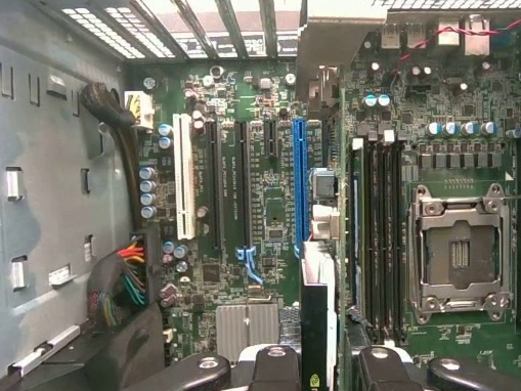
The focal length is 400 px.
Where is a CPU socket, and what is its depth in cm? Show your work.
Position in the image: (459, 262)
Endpoints: (457, 198), (460, 311)
Size in the image = √((460 − 457)² + (311 − 198)²) = 113 px
Actual size ≈ 8.4 cm
Distance = focal length × actual size ÷ size in the image = 400 × 8.4 ÷ 113 = 29.7 cm
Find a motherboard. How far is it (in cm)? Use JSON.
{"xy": [442, 145], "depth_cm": 29.2}
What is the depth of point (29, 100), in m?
0.181
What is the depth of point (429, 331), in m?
0.300
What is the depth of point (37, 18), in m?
0.186
